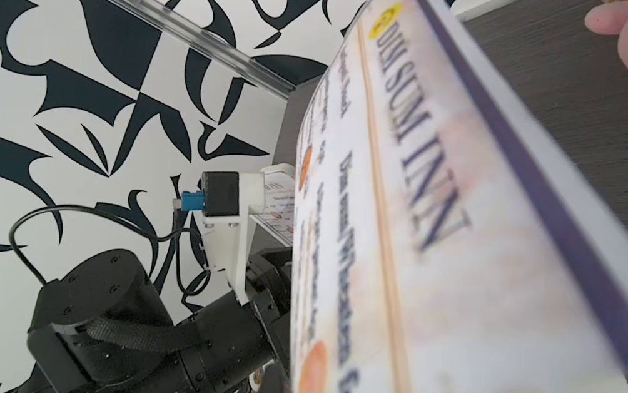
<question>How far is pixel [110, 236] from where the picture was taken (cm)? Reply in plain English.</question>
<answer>The z-distance from the camera to pixel [110, 236] is 75.0 centimeters.</answer>
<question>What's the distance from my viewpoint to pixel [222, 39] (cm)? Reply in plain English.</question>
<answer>In camera coordinates, pixel [222, 39] has a depth of 84.9 centimeters.</answer>
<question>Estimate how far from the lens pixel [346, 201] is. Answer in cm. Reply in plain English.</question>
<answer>The camera is separated from pixel [346, 201] by 8.6 centimeters.</answer>
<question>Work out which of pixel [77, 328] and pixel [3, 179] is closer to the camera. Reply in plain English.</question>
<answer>Checking pixel [77, 328] against pixel [3, 179], the one with less depth is pixel [77, 328].</answer>
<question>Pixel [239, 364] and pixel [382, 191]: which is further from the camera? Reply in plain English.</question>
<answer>Between pixel [239, 364] and pixel [382, 191], the greater distance from the camera belongs to pixel [239, 364].</answer>
